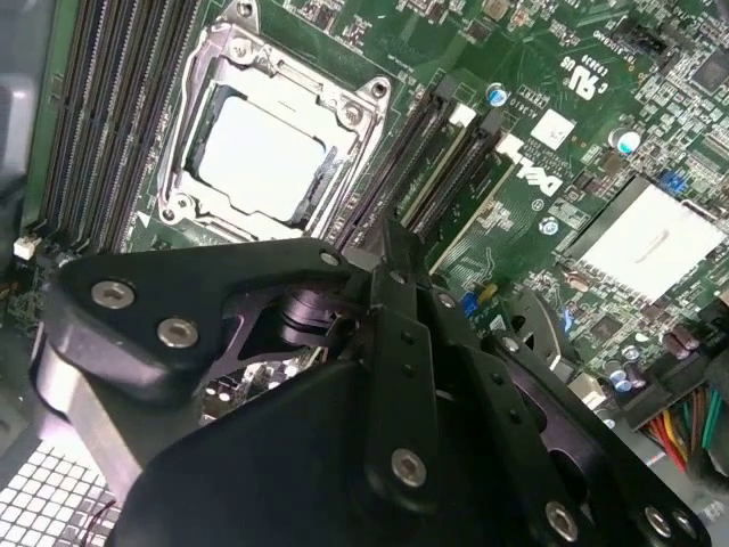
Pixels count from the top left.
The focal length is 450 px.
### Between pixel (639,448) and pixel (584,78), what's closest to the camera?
pixel (584,78)

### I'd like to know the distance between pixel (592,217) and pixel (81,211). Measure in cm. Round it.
23

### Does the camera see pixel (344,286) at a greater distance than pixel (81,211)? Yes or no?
No

